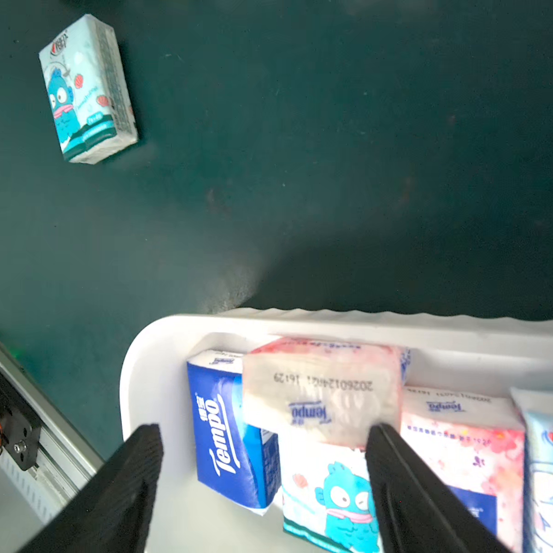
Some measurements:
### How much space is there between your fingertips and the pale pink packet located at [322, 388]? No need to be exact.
3 cm.

